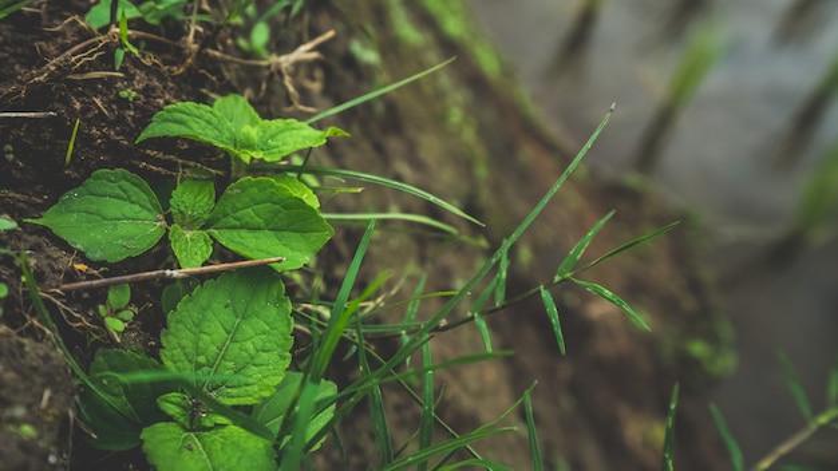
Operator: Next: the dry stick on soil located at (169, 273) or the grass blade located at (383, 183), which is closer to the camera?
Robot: the dry stick on soil
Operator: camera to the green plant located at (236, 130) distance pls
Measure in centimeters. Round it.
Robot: 42 centimeters
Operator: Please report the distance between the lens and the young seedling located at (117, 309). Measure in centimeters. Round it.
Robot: 38 centimeters
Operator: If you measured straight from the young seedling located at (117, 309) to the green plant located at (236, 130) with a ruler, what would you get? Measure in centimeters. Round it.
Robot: 10 centimeters
